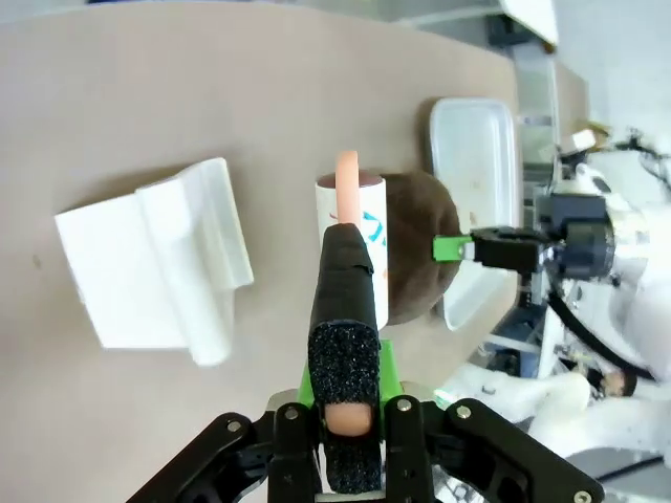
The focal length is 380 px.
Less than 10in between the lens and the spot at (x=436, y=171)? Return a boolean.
False
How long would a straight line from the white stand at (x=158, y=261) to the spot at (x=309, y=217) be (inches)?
8.0
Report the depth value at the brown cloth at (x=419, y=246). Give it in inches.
13.6
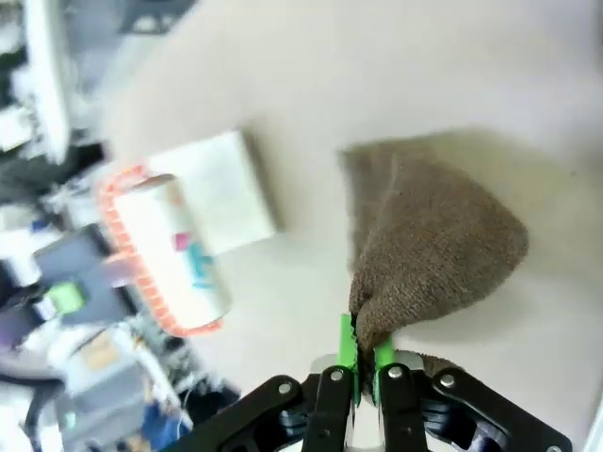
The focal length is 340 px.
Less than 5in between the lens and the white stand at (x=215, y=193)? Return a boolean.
False
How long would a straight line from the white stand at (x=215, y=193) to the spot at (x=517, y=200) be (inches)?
9.2
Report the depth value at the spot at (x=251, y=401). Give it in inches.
3.5
